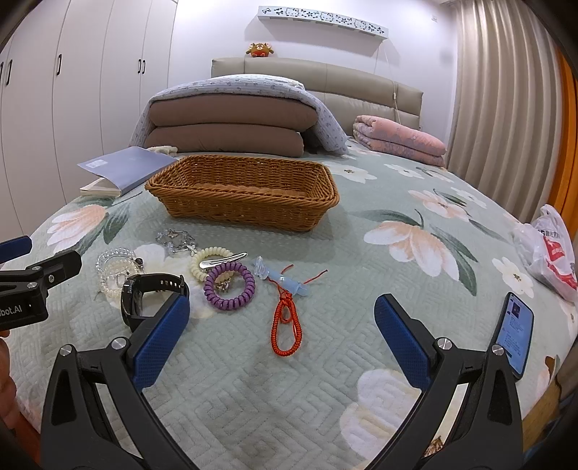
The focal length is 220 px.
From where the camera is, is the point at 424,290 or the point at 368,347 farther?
the point at 424,290

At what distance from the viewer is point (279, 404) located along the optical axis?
126 mm

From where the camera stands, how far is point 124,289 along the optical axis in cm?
15.2

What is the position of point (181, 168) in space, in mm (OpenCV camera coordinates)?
(-191, -121, 387)

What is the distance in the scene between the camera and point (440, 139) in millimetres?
1807

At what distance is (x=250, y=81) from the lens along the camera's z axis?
658 millimetres

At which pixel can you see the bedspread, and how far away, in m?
[361, 415], 0.117 m

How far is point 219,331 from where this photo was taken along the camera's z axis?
0.177 metres

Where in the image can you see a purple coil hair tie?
(229, 287)

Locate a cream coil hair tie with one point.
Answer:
[197, 272]

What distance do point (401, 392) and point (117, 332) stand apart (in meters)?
0.256

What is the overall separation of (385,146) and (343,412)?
1.429 m

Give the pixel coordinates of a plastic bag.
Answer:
(551, 249)

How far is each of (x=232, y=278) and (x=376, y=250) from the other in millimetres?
202

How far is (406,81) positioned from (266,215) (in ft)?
7.463

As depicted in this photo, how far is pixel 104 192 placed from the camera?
15.28 inches

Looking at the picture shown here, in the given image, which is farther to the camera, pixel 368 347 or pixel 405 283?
pixel 405 283

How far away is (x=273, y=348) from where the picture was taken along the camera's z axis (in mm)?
166

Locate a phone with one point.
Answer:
[514,334]

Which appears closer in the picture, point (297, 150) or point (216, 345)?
point (216, 345)

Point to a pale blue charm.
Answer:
(280, 278)

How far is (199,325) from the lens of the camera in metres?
0.179

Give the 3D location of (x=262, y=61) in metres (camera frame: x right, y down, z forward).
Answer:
(-0.157, -1.395, 1.441)
